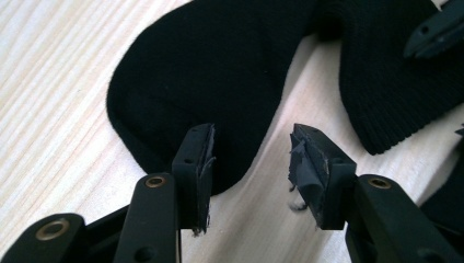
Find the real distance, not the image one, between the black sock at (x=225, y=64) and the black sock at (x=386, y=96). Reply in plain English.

approx 8.0 cm

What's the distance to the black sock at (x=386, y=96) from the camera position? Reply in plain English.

Somewhere near 11.3 cm.

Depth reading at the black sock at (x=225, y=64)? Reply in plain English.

Depth: 12.3 cm.

